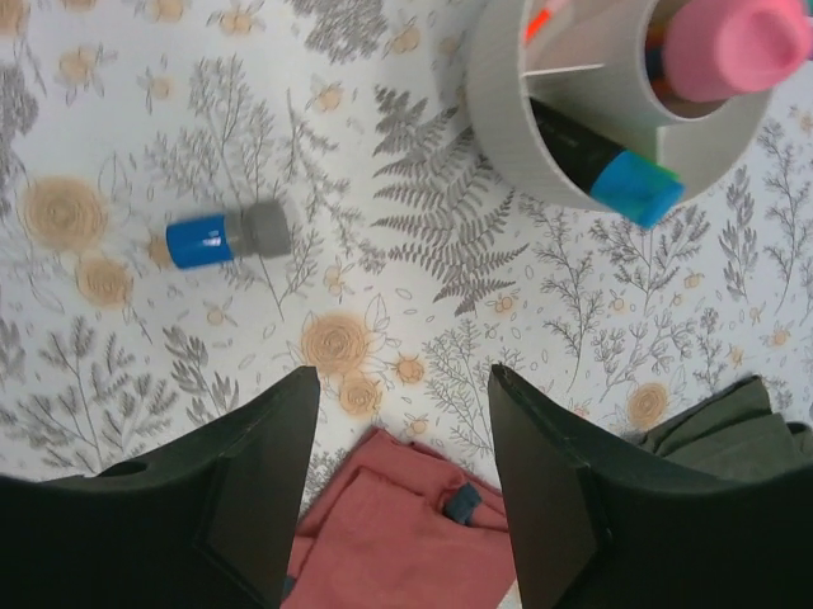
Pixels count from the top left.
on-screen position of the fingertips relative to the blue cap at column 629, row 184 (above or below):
below
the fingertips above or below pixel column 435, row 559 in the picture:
above
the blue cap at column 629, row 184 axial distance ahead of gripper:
0.112 m
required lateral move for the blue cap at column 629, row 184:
right
